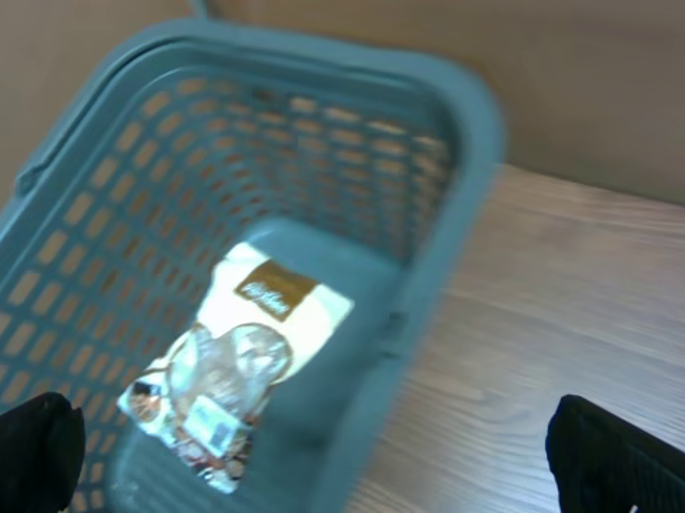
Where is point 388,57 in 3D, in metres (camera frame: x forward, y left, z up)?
(0.288, -0.028, 0.122)

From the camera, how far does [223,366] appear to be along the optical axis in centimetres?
45.8

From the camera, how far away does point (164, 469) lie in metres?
0.455

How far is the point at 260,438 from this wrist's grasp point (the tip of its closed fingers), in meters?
0.393

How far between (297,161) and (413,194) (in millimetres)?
114

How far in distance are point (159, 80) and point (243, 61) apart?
85 mm

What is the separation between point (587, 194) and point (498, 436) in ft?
0.923

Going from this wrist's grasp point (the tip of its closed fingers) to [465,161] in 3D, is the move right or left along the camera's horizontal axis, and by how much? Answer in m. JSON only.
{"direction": "right", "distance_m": 0.074}

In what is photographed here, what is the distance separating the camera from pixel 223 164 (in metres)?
0.457

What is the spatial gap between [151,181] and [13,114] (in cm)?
19.9

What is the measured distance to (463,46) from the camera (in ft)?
1.528

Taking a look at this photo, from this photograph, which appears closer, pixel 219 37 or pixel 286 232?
pixel 219 37

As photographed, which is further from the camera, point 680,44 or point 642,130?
point 642,130

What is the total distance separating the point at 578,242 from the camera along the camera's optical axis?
1.686ft

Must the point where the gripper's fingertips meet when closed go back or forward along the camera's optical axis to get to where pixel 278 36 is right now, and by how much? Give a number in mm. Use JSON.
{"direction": "forward", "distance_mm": 221}

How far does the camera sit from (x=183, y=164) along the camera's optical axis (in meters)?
0.427

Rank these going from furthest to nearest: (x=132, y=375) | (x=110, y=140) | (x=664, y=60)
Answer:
1. (x=132, y=375)
2. (x=664, y=60)
3. (x=110, y=140)

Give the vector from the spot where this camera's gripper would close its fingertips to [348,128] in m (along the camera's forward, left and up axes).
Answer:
(0.249, -0.014, 0.128)

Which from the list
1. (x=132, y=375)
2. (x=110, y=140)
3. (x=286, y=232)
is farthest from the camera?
(x=286, y=232)

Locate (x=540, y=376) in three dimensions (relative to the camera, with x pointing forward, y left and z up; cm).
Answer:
(46.4, -18.9, -11.6)

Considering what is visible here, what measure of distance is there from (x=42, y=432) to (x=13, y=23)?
1.686 feet

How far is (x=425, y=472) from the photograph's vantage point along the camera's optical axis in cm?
44.6

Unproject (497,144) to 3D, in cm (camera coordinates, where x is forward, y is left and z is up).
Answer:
(25.2, -8.1, 5.9)

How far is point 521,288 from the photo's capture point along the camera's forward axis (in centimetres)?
50.4

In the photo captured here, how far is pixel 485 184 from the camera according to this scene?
243 millimetres

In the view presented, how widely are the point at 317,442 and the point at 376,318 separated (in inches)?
5.32

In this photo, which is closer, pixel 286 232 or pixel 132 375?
pixel 132 375
